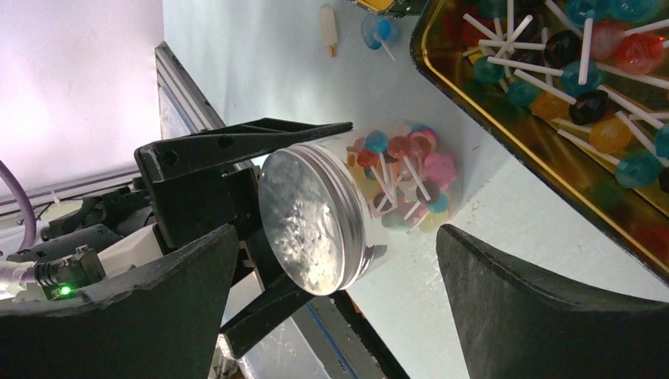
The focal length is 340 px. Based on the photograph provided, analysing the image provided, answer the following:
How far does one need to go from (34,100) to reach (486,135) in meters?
0.69

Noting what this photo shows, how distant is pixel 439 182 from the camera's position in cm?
20.7

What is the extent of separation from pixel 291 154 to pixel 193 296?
87 mm

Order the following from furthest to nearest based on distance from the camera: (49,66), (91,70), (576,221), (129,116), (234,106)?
(129,116) > (91,70) > (49,66) > (234,106) > (576,221)

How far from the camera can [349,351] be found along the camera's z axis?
0.39 m

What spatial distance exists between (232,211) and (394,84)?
0.466ft

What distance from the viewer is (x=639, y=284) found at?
162 millimetres

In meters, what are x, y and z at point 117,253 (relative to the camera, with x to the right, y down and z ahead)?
(-0.118, 0.034, 0.182)

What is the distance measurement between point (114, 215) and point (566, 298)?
320 mm

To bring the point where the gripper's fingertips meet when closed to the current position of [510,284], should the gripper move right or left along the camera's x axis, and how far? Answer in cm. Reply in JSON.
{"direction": "right", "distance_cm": 4.3}

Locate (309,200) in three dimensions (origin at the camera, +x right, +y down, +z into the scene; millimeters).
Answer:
(-14, 5, 169)

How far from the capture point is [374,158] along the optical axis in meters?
0.18

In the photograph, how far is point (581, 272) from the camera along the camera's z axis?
0.18 metres

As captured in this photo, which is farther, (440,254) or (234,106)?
(234,106)

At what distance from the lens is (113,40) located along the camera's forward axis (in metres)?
0.56

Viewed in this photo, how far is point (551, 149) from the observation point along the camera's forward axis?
5.70 inches

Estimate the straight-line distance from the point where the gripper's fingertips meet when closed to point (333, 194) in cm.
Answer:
1.8

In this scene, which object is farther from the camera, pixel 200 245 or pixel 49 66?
pixel 49 66

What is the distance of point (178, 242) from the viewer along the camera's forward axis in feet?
0.64

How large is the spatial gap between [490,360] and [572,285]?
33mm

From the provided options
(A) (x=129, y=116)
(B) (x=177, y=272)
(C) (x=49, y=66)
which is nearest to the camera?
(B) (x=177, y=272)

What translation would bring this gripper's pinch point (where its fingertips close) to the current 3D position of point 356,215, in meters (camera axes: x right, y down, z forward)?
(0.010, -0.006, 0.011)

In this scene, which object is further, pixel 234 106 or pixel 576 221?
pixel 234 106

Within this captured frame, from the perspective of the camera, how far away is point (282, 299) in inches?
8.79

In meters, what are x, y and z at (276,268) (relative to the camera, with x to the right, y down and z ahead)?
(-0.045, 0.059, 0.254)

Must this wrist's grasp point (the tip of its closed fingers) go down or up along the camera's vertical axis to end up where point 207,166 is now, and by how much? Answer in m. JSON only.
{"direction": "up", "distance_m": 0.032}

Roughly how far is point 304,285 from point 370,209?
0.210 ft
